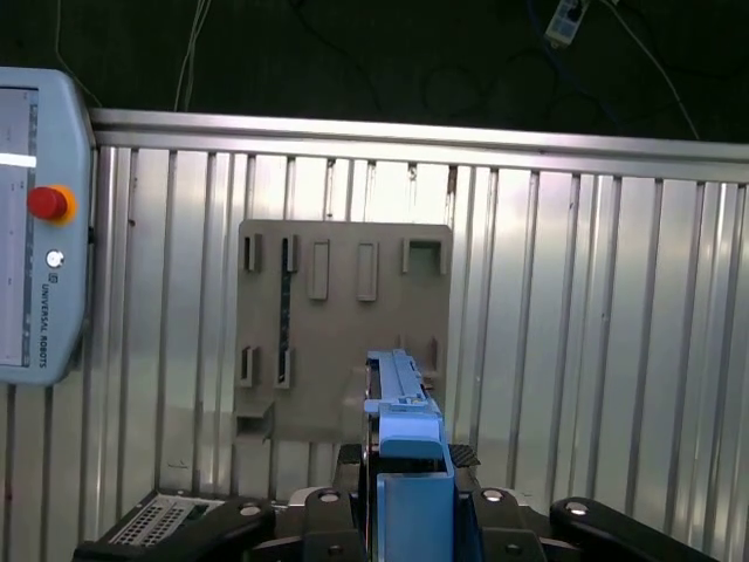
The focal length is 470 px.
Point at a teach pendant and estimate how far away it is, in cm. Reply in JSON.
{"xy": [36, 234], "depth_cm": 42.6}
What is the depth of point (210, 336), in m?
0.467
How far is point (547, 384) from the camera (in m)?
0.456
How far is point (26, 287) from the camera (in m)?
0.434
